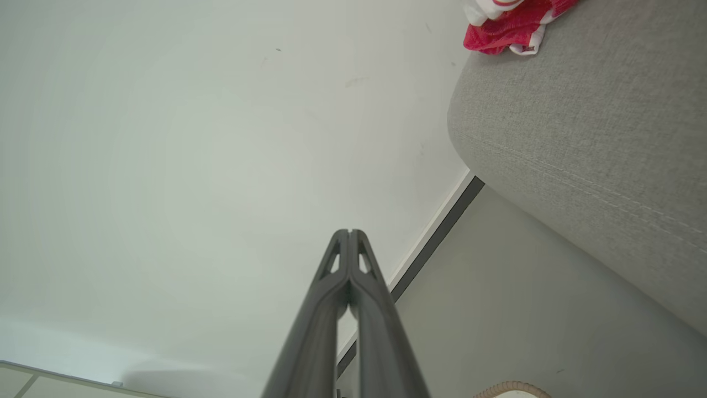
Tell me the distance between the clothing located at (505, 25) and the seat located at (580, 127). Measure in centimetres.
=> 14.0 cm
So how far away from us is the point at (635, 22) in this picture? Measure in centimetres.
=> 16.0 cm
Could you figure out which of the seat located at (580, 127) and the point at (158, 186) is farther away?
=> the point at (158, 186)
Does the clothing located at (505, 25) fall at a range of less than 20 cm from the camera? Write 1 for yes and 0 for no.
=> 0
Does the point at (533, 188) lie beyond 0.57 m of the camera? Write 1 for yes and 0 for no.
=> 0
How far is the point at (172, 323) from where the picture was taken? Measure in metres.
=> 0.846 m
